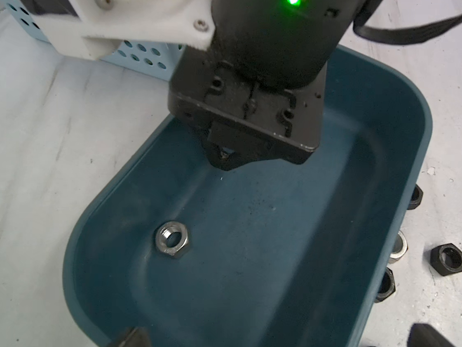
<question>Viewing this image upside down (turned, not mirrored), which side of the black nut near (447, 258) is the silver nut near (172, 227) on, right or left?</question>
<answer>right</answer>
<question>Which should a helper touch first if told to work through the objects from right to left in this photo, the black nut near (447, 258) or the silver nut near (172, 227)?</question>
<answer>the black nut</answer>
